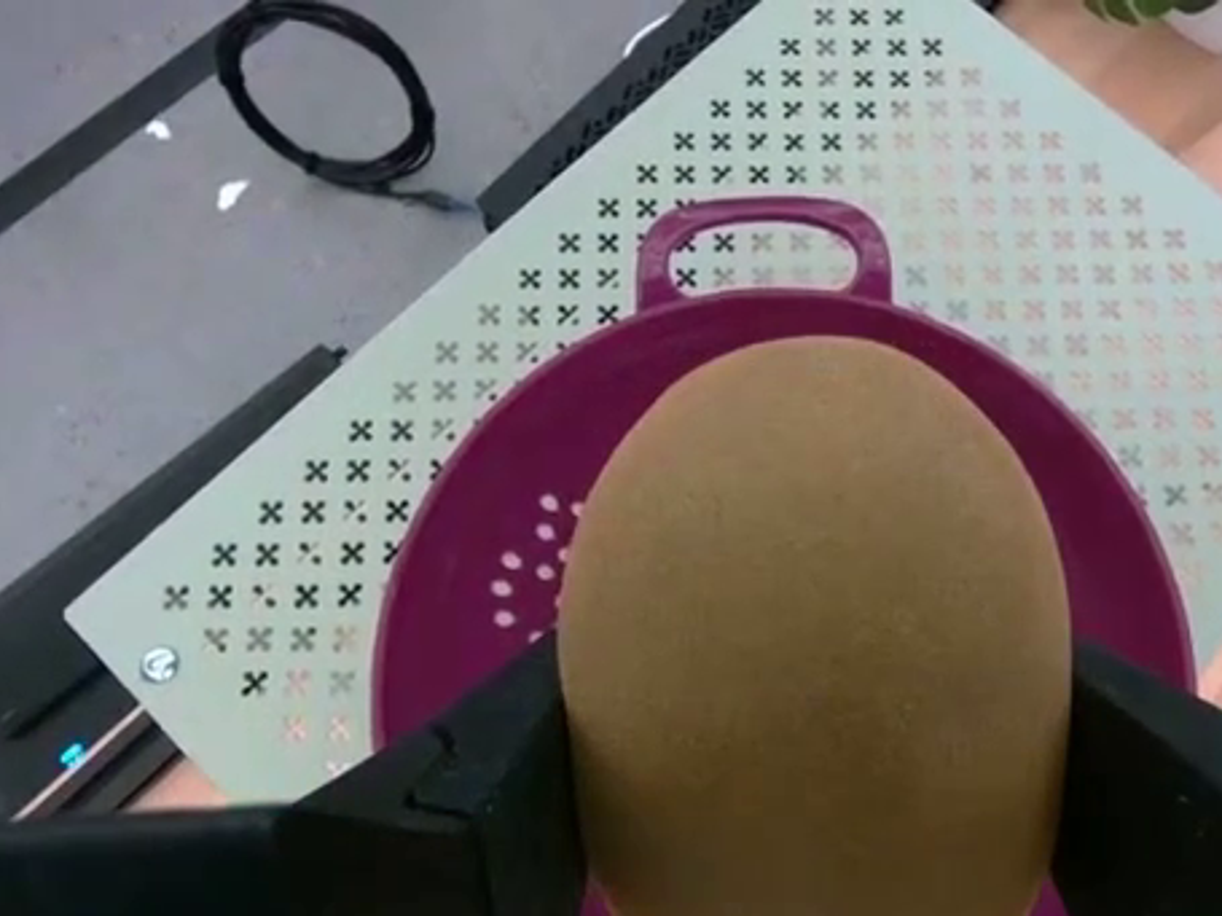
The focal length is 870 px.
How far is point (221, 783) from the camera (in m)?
0.22
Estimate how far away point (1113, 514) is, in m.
0.17
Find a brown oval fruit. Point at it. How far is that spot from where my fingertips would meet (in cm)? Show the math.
Where the fingertips would meet: pixel (807, 645), depth ≈ 11.0 cm
Brown oval fruit: pixel (817, 635), depth ≈ 7.4 cm
Ahead = object depth - fingertip depth = 7.4 - 11.0 = -3.6 cm
Right of the fingertips ≈ -0.2 cm
Down from the fingertips ≈ -0.7 cm
Straight-line distance = √(ahead² + right² + down²) = √((-3.6)² + (-0.2)² + (-0.7)²) = 3.7 cm
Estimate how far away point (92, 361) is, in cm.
125.3
